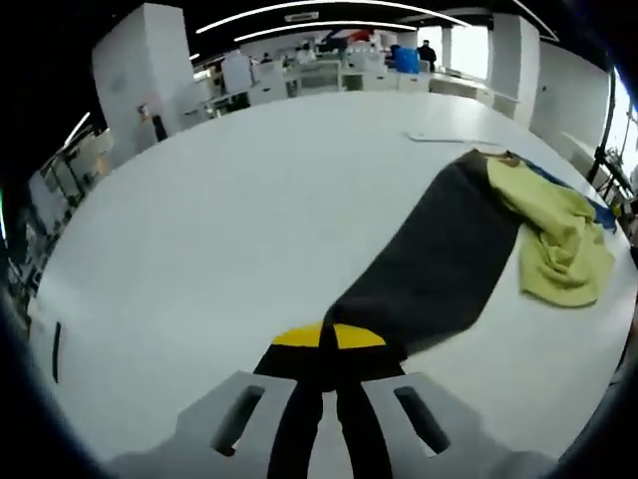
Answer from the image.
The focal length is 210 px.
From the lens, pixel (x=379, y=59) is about 1570 mm away.
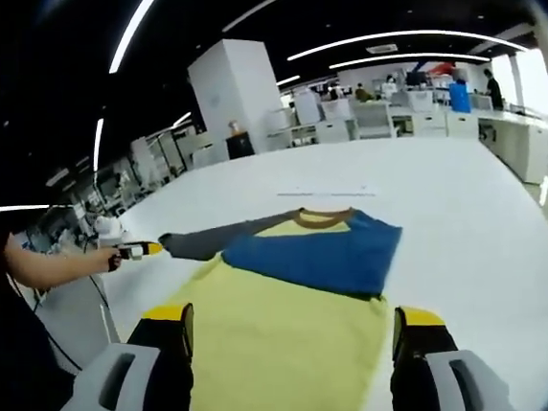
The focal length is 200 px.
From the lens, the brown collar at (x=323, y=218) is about 407 mm away.
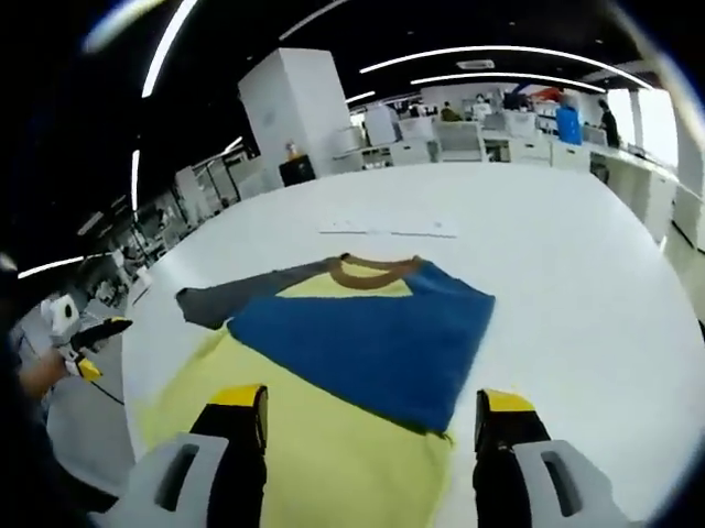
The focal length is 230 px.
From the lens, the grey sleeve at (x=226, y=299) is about 372 mm away.
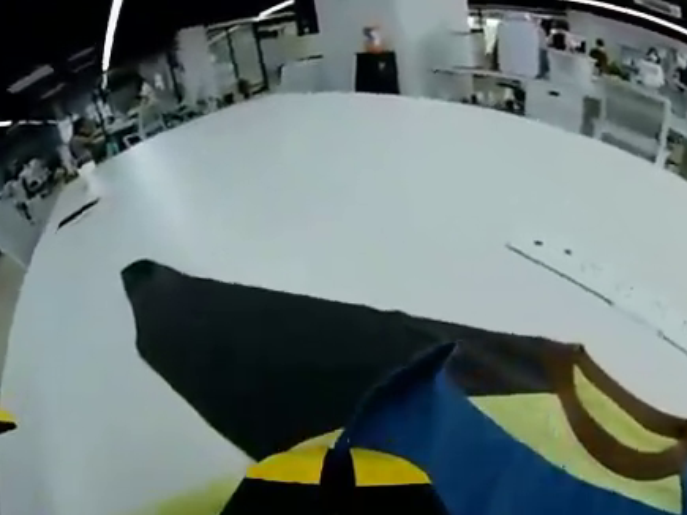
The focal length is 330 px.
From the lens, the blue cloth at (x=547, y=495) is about 115 mm away.
